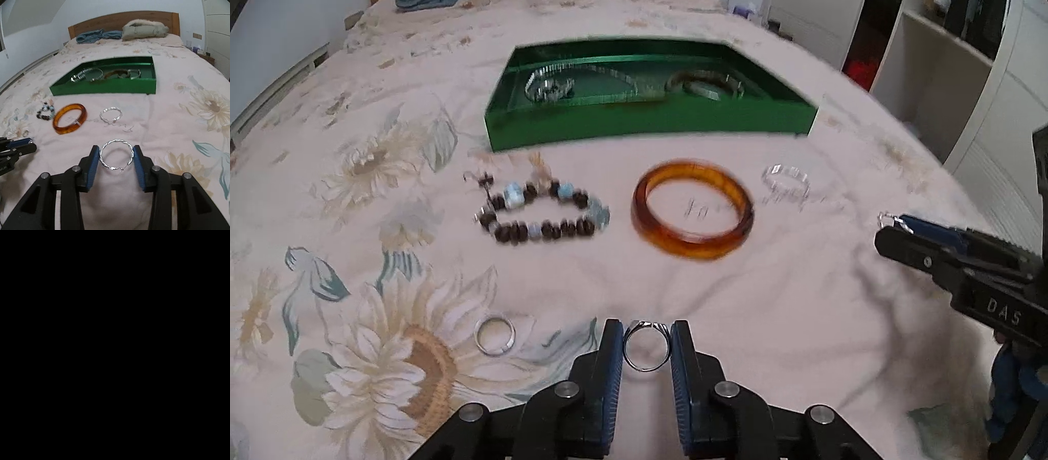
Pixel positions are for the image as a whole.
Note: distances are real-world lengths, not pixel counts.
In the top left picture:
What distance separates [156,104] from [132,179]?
140 mm

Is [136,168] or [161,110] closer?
[136,168]

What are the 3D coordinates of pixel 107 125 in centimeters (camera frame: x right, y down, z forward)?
(-1.2, 1.7, 17.8)

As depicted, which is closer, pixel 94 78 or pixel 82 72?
pixel 94 78

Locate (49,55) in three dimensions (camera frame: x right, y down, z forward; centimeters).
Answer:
(-133.3, -121.8, 165.9)

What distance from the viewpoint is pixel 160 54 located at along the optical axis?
48.3 centimetres

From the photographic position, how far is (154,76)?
9.28 inches

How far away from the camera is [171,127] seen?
0.494ft

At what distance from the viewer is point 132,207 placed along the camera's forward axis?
0.084m

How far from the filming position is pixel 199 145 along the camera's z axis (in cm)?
11.6

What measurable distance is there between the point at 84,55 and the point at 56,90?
0.587m

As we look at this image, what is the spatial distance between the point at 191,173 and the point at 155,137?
73 mm

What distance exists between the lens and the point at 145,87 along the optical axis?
214 millimetres

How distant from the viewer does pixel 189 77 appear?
0.253 m

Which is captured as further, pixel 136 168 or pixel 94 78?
pixel 94 78

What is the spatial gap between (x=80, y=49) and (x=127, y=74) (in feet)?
4.224

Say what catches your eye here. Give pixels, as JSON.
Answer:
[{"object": "twisted silver hoop bangle", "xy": [116, 154]}]

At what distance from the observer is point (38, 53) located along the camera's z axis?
140.7 cm
